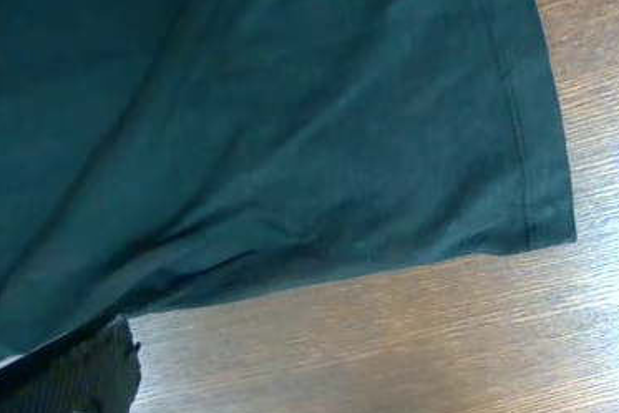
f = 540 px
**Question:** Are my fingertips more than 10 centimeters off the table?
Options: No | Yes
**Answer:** Yes

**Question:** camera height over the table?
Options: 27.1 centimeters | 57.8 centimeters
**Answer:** 27.1 centimeters

